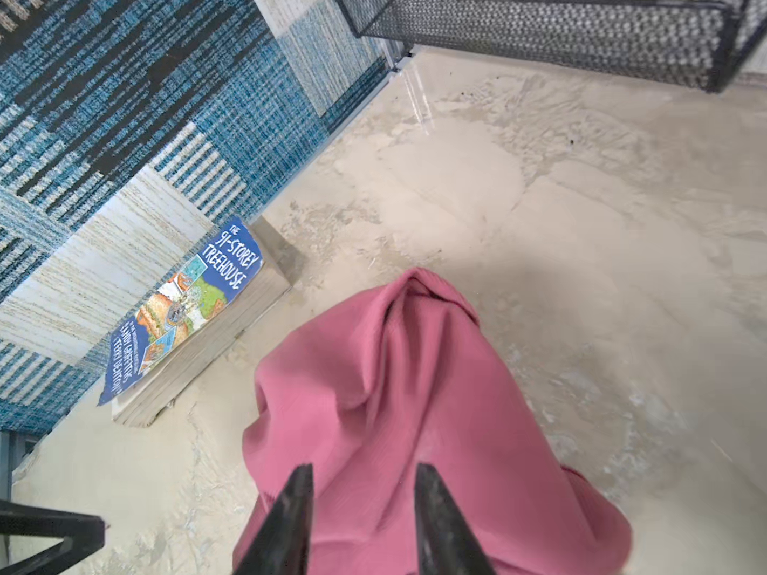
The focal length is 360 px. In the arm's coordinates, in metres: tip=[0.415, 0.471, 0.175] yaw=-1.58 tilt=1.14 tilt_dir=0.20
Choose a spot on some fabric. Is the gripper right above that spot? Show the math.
Fabric: pixel (401, 399)
Going straight down, the gripper lands at: (470, 529)
Error right in the image ≈ -0.003 m
Error up in the image ≈ 0.039 m
Image right, in the arm's axes = (cos(yaw), sin(yaw)) = (cos(-1.58), sin(-1.58)) = (-0.009, -1.000)
Image up, in the arm's axes = (-sin(yaw), cos(yaw)) = (1.000, -0.009)
Move = error right × image right + error up × image up = -0.003 × (-0.009, -1.000) + 0.039 × (1.000, -0.009) = (0.039, 0.003) m
Goal = tip + move = (0.415, 0.471) + (0.039, 0.003) = (0.454, 0.474) m
Distance to move = √(0.039² + 0.003²) = 0.039 m
Lined up (within 0.02 m)? 0.039 ≥ 0.02, so no
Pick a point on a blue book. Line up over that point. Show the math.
Blue book: pixel (188, 311)
Going straight down, the gripper lands at: (470, 529)
Error right in the image ≈ -0.243 m
Error up in the image ≈ 0.181 m
Image right, in the arm's axes = (cos(yaw), sin(yaw)) = (cos(-1.58), sin(-1.58)) = (-0.009, -1.000)
Image up, in the arm's axes = (-sin(yaw), cos(yaw)) = (1.000, -0.009)
Move = error right × image right + error up × image up = -0.243 × (-0.009, -1.000) + 0.181 × (1.000, -0.009) = (0.183, 0.241) m
Goal = tip + move = (0.415, 0.471) + (0.183, 0.241) = (0.598, 0.712) m
Distance to move = √(0.183² + 0.241²) = 0.303 m
Lined up to begin with (within 0.02 m)? 0.303 ≥ 0.02, so no
